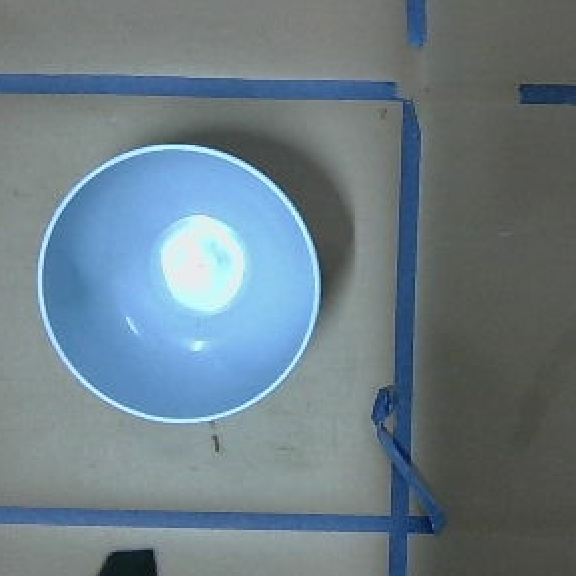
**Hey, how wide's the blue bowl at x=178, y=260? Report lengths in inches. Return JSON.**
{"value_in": 5.4}

